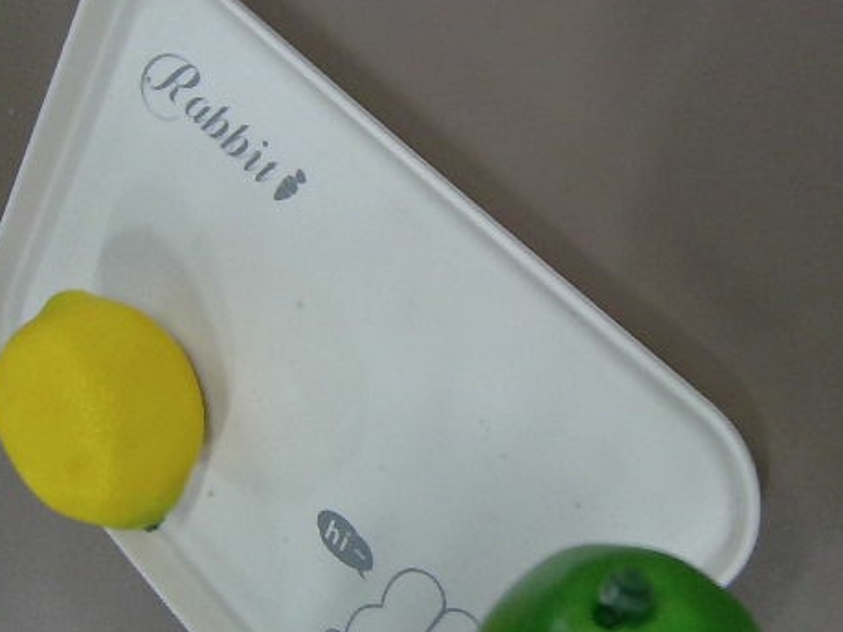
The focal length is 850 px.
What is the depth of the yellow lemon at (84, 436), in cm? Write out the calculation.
True span ≈ 7.5 cm
Edges: (52, 507), (141, 311)
Apparent span = √((141 − 52)² + (507 − 311)²) = 215 px
Depth = focal length × true span / apparent span = 850 × 7.5 / 215 = 29.7 cm
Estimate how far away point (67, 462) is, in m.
0.29
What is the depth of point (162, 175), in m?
0.33
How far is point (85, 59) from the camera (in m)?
0.33
